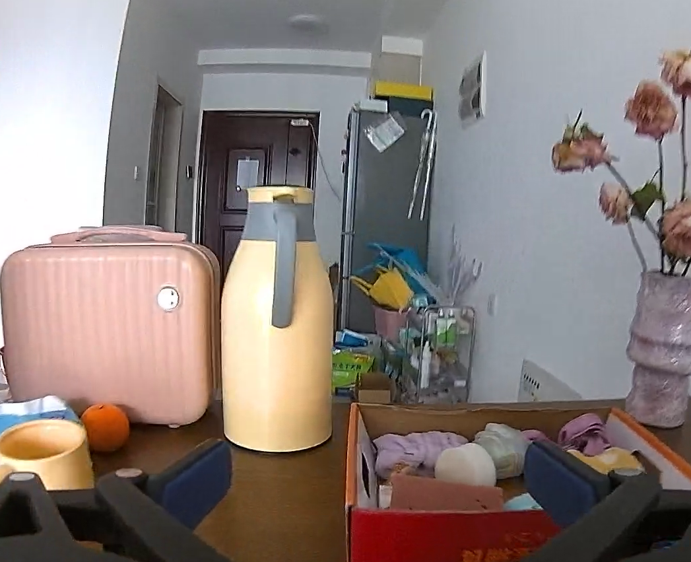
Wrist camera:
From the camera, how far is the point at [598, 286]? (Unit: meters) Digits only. 1.21
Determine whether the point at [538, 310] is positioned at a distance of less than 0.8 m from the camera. No.
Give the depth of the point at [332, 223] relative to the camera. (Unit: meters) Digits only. 4.74
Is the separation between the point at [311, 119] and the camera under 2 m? No.
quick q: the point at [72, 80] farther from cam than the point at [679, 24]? Yes.
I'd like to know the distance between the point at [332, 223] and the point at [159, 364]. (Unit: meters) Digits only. 4.21
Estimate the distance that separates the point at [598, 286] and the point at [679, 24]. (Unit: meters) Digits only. 0.73
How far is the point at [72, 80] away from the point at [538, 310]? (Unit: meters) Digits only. 2.77
